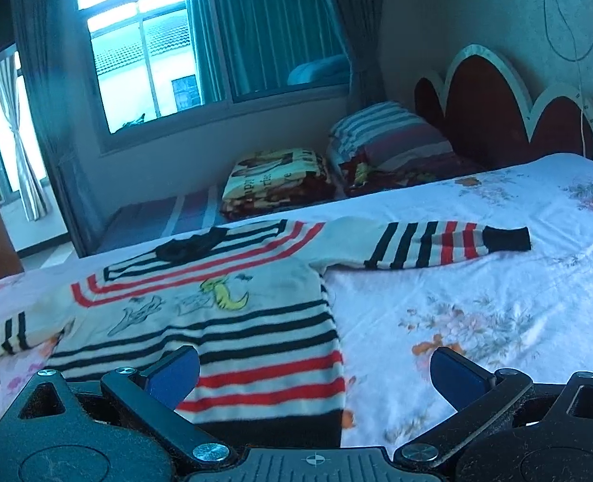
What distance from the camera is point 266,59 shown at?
1997mm

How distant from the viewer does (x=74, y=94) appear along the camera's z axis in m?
1.690

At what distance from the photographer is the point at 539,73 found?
1031mm

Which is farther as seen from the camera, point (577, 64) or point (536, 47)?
point (536, 47)

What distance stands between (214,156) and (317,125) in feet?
2.061

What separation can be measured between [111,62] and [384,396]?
235.1cm

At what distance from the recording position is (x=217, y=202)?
1.756 meters

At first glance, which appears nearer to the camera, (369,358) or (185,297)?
(369,358)

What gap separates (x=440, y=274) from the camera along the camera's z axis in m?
0.466

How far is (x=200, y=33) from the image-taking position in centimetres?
184.9

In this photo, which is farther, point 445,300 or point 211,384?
point 445,300

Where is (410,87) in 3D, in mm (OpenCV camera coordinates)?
(684, -956, 1969)

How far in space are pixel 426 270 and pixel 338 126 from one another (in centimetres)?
152.7

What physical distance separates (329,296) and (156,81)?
2069 mm

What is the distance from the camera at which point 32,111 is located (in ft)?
5.065

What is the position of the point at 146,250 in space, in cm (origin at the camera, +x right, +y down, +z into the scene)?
(-32.5, 1.7, 72.7)

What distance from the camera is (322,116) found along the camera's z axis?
6.580ft

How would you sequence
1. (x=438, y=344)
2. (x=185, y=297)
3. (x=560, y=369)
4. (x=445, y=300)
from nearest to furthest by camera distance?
(x=560, y=369)
(x=438, y=344)
(x=445, y=300)
(x=185, y=297)

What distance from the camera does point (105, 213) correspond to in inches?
78.45

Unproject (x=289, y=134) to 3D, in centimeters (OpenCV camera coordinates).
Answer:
(-4.3, -62.4, 201.6)

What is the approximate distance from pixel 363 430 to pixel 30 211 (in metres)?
4.167

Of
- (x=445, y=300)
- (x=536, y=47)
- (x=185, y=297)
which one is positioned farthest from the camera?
(x=536, y=47)

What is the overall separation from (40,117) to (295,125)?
153.1 cm
